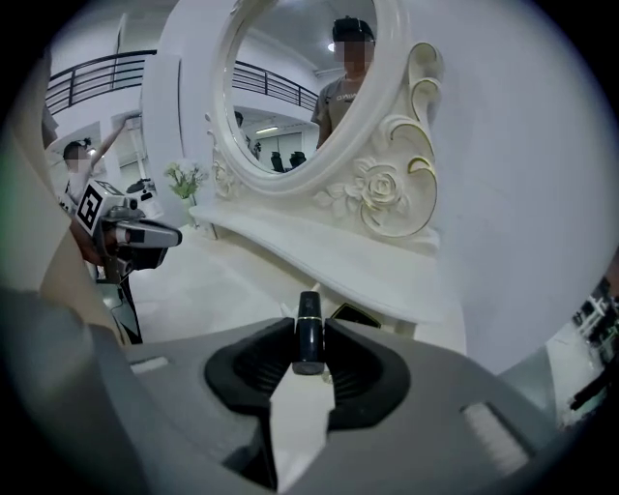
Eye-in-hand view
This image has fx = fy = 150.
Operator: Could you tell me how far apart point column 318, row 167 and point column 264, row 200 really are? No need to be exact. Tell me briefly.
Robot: Roughly 0.20 meters in a straight line.
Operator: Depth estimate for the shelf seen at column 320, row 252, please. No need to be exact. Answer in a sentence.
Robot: It's 0.23 meters away.
